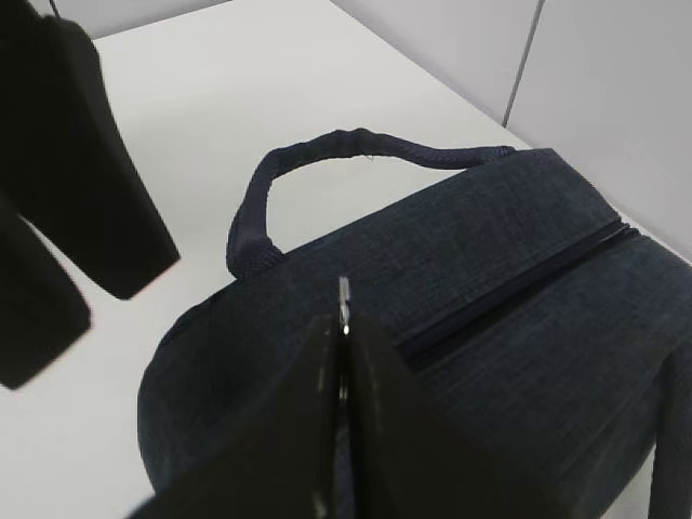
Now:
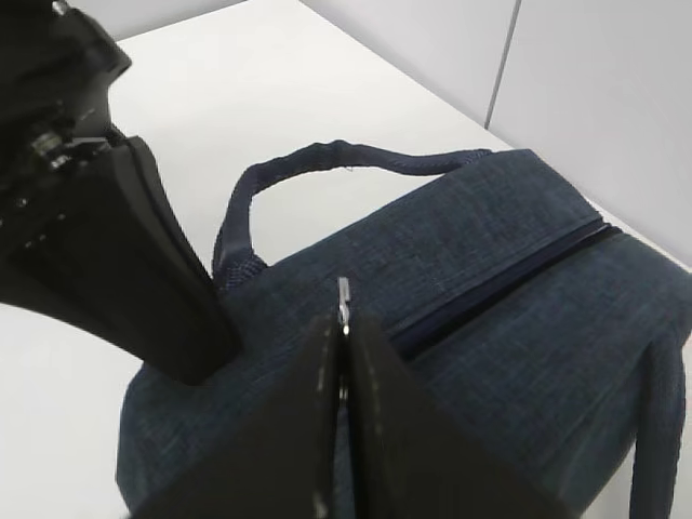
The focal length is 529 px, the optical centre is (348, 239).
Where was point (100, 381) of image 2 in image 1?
[111, 367]
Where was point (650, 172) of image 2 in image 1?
[670, 176]
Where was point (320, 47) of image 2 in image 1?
[338, 39]
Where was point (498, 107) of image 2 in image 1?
[517, 105]
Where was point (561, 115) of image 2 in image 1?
[581, 114]
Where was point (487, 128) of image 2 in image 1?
[505, 126]
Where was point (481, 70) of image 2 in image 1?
[501, 67]
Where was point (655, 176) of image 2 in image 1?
[676, 180]
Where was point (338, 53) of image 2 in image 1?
[356, 46]
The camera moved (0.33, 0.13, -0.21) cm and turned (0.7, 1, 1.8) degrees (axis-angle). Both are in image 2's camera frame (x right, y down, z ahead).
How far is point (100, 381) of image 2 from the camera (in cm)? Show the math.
In image 1: (111, 367)
Lens distortion: small
With the camera's turn undone = (111, 367) rotated by (-0.7, -1, -1.8) degrees = (103, 383)
Parallax in x = 103 − 100 = 3 px, too small to triangulate
Depth by eye ≈ 37.1 cm
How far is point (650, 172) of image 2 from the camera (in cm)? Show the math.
In image 1: (670, 176)
Lens distortion: small
With the camera's turn undone = (670, 176) rotated by (-0.7, -1, -1.8) degrees = (655, 173)
Parallax in x = 655 − 650 = 5 px, too small to triangulate
Depth by eye ≈ 44.3 cm
